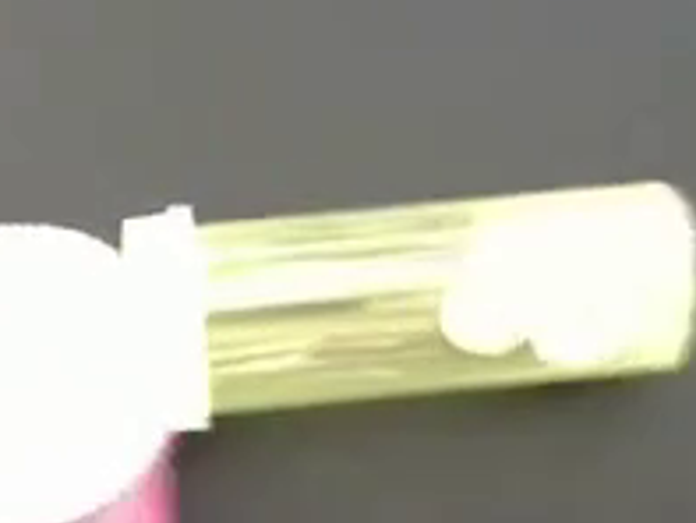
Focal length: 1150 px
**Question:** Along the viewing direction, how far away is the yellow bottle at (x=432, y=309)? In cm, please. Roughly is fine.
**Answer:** 14 centimetres

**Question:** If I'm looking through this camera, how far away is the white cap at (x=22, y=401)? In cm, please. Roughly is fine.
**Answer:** 9 centimetres

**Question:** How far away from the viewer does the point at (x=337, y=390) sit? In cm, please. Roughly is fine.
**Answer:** 14 centimetres

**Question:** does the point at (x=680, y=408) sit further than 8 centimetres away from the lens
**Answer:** Yes

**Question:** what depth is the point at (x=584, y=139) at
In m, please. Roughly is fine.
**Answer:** 0.17 metres

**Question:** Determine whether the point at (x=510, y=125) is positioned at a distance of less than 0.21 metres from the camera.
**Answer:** Yes

